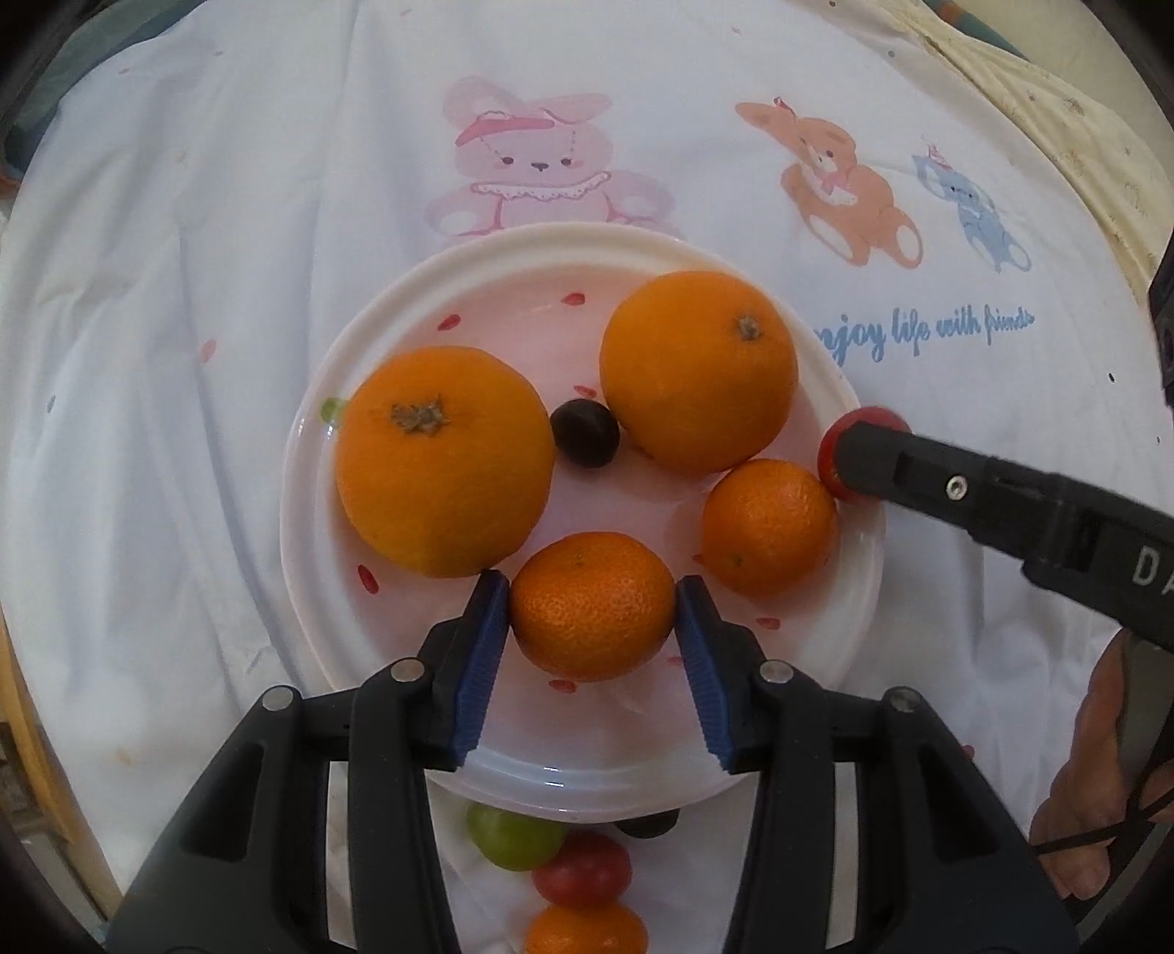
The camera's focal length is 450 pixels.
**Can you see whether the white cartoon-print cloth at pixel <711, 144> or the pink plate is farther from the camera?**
The white cartoon-print cloth.

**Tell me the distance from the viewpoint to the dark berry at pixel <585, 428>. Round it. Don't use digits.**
Fourteen centimetres.

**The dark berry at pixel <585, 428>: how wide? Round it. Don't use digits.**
Two centimetres.

